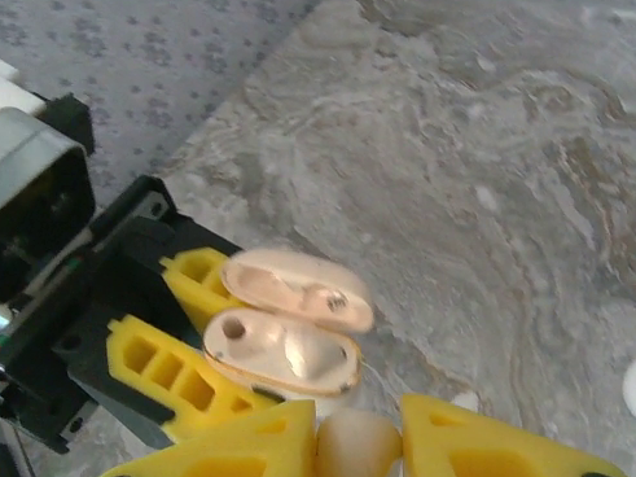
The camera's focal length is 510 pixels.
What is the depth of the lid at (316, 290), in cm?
16.6
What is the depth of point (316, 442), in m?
0.086
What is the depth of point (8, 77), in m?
0.154
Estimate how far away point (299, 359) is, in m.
0.144
